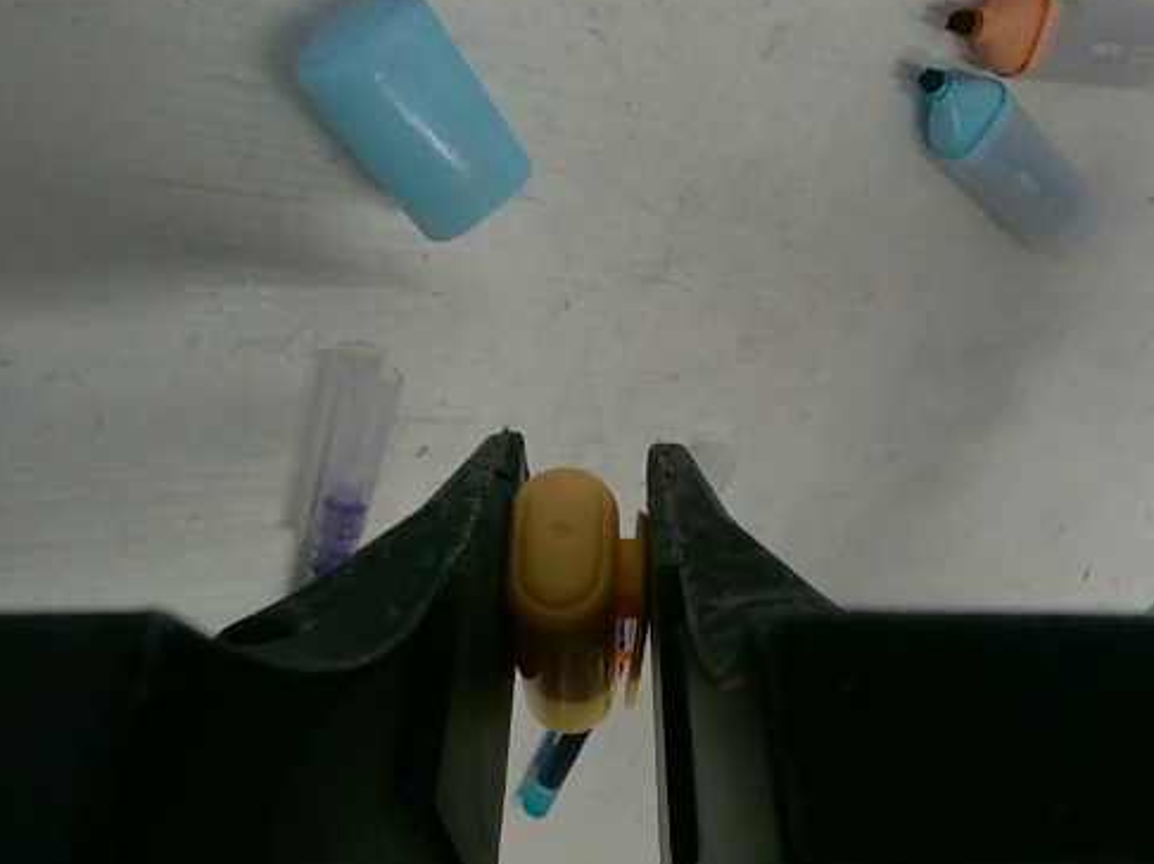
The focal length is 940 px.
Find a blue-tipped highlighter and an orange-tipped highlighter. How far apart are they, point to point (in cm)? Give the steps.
Blue-tipped highlighter: pixel (1005, 157), depth ≈ 24.2 cm
Orange-tipped highlighter: pixel (1069, 24), depth ≈ 22.9 cm
Offset across the image ≈ 3.2 cm
Depth offset = 24.2 - 22.9 = 1.3 cm
Straight-line distance = sqrt(offset across the image^2 + depth offset^2) = sqrt(3.2^2 + 1.3^2) = 3.5 cm
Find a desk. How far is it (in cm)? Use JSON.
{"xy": [784, 326], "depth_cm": 25.2}
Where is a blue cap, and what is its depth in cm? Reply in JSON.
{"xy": [411, 110], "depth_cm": 14.8}
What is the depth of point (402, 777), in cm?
6.9
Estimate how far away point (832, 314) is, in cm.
26.1
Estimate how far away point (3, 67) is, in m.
0.133
